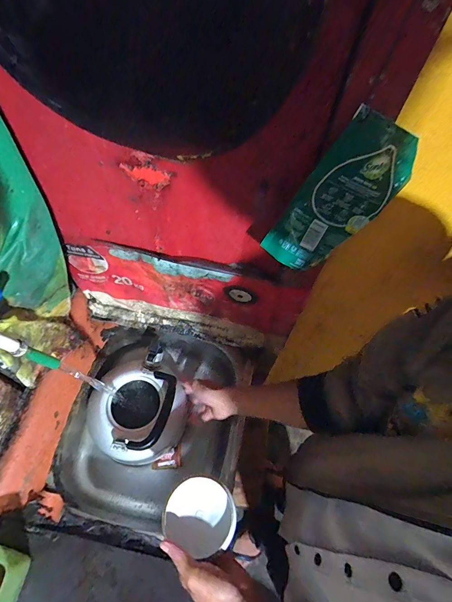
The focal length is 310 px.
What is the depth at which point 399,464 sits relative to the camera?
28.0 cm

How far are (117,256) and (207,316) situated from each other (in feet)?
0.795

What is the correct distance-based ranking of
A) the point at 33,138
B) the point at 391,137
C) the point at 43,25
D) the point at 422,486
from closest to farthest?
1. the point at 43,25
2. the point at 422,486
3. the point at 391,137
4. the point at 33,138

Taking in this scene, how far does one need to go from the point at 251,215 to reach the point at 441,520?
1.237 ft

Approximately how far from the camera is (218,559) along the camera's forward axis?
447 mm

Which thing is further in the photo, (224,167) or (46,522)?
(46,522)

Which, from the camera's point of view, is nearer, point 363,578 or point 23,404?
point 363,578

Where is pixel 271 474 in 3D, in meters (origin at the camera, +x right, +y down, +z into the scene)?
(0.196, 0.747, 1.334)

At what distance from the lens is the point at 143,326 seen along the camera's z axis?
0.777 m

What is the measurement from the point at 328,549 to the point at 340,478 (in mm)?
94

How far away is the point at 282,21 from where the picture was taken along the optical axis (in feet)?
0.672

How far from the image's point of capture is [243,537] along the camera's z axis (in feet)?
3.834

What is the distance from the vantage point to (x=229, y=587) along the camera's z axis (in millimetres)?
409

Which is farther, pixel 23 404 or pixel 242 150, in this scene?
pixel 23 404

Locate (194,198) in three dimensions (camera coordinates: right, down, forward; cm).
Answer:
(-4.5, -14.4, 43.7)

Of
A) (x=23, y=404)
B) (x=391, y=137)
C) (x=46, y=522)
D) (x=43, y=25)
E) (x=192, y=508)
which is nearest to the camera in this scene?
(x=43, y=25)

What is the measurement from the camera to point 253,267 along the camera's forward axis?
0.533 metres

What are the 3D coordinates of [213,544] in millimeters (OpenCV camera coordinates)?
(-18, 362, 460)

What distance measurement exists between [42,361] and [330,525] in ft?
1.542

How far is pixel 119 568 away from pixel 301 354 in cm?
59.9

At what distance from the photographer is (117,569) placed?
1.737ft

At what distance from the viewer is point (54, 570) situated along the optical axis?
0.520 meters

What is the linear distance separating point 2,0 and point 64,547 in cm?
71.0
